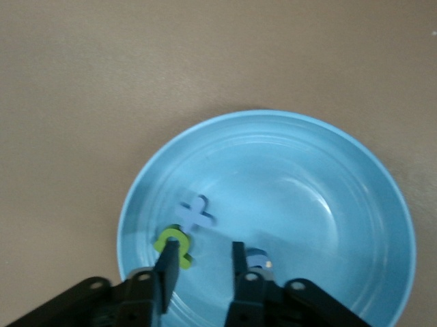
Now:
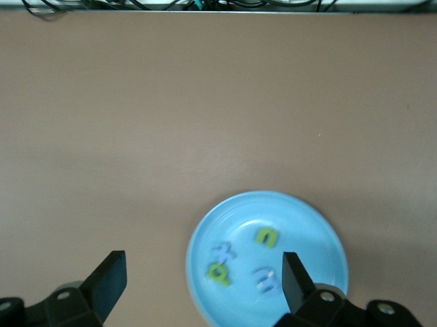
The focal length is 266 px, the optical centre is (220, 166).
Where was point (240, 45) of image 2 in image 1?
out of view
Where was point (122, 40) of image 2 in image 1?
out of view
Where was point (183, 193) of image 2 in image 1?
[135, 88]
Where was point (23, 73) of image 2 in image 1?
out of view
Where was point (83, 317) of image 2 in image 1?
on the gripper
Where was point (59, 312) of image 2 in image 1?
on the gripper
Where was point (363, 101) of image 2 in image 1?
out of view
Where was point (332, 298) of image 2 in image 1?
on the gripper
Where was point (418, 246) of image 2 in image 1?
out of view
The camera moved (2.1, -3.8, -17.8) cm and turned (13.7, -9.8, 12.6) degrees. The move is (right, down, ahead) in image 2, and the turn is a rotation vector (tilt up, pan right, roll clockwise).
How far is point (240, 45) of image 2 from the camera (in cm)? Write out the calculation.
Match in image 1: out of view, so can't triangulate
Estimated depth ≈ 38.4 cm
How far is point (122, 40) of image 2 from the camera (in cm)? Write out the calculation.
Match in image 1: out of view, so can't triangulate
Estimated depth ≈ 43.5 cm
